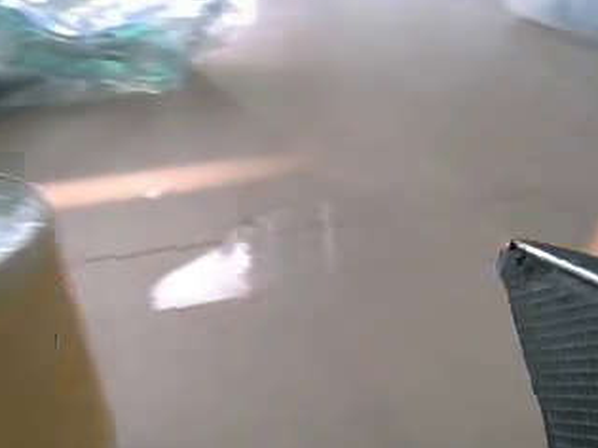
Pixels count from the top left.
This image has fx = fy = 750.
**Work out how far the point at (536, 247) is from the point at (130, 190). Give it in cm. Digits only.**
29.2

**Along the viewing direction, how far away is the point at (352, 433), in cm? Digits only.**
21.8

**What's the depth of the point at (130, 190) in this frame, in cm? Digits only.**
36.9

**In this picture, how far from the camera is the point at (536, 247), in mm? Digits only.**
100

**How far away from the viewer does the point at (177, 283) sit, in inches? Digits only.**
11.5

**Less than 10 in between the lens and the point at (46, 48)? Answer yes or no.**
no

